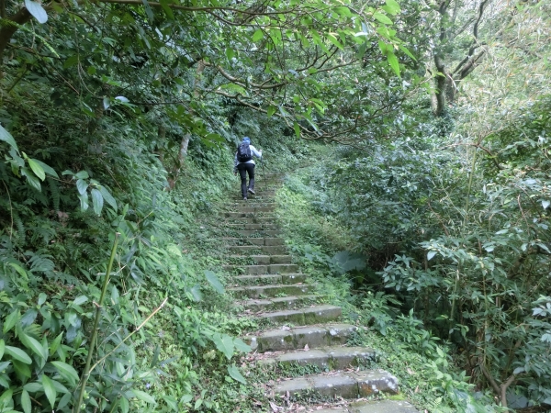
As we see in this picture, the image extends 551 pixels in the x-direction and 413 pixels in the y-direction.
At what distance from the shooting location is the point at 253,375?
3.11 metres

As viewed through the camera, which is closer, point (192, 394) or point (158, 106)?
point (192, 394)

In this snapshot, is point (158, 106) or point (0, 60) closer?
point (0, 60)

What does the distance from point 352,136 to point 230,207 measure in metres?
4.11

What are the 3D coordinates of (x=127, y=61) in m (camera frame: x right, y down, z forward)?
(-1.44, -1.41, 3.10)

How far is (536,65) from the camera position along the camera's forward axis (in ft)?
12.6

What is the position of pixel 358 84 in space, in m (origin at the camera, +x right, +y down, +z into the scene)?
(1.16, -1.70, 4.47)

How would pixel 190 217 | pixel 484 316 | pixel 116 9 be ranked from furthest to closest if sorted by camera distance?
pixel 190 217, pixel 484 316, pixel 116 9

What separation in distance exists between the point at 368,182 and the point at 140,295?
4.13 metres

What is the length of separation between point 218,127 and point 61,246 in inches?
81.2

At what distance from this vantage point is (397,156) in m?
5.05

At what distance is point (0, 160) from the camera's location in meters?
2.12

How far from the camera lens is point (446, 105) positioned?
12.3 meters

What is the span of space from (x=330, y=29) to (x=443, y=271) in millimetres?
3795

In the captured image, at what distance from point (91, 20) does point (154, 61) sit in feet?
1.73

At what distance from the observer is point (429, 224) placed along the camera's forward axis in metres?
4.73

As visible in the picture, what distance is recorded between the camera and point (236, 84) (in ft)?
11.8

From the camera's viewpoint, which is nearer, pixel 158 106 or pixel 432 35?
pixel 158 106

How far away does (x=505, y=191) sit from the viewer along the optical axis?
11.8ft

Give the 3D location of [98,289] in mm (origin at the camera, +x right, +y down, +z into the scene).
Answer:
(-1247, 586, 2252)

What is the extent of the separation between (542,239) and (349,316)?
2397 millimetres

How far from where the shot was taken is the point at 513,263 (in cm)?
394

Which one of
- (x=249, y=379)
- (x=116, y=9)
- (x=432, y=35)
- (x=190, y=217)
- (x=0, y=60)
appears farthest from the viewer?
(x=190, y=217)
